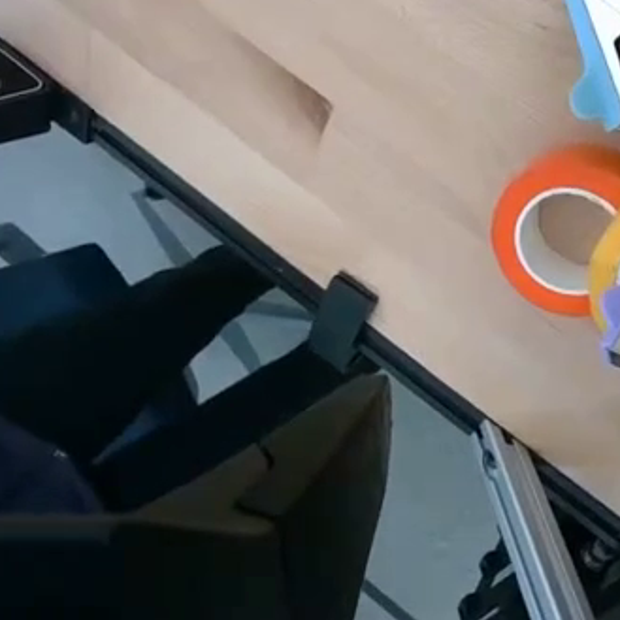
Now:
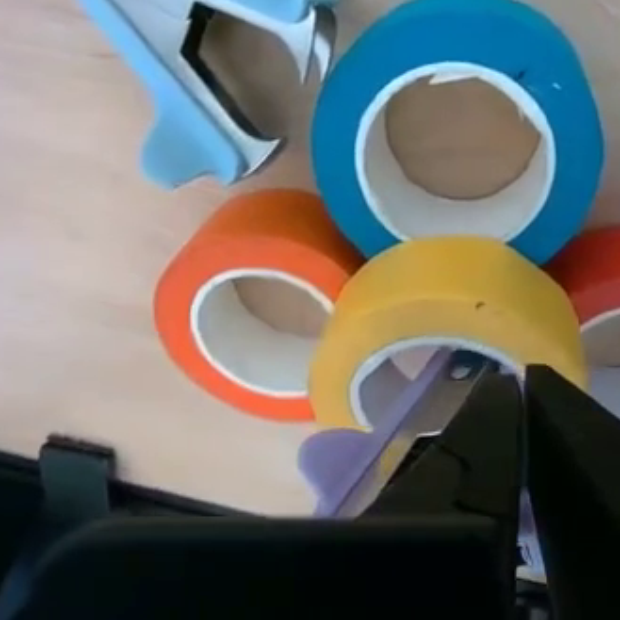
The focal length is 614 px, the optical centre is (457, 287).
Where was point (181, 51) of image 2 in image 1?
[614, 41]
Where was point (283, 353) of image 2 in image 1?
[558, 263]
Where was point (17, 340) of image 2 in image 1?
[365, 195]
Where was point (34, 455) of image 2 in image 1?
[320, 283]
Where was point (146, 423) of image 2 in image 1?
[415, 286]
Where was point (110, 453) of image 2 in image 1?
[375, 299]
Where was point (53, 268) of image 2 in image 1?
[422, 153]
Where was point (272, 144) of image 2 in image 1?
out of view
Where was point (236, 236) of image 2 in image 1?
[586, 167]
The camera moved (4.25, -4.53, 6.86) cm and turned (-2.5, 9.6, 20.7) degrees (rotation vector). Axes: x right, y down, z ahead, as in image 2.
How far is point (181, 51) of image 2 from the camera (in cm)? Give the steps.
Same point in image 1: (614, 41)
Lens distortion: small
Without the rotation = (614, 41) rotated by (2.5, -9.6, -20.7) degrees = (411, -8)
Parallax in x = 411 - 181 = 230 px
Pixels from centre = 411 - 457 = -46 px
Depth = (focal length * move right - pixels from centre * move ahead) / parallax = (614 * 4.25 - (-46) * 6.86) / 230 = (2609.5 - (-315.56)) / 230 = 2925.06 / 230 = 12.7 cm
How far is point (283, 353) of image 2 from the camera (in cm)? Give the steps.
Same point in image 1: (558, 263)
Lens distortion: small
Without the rotation = (558, 263) rotated by (2.5, -9.6, -20.7) degrees = (437, 221)
Parallax in x = 437 - 283 = 154 px
Pixels from centre = 437 - 457 = -20 px
Depth = (focal length * move right - pixels from centre * move ahead) / parallax = (614 * 4.25 - (-20) * 6.86) / 154 = (2609.5 - (-137.2)) / 154 = 2746.7 / 154 = 17.8 cm
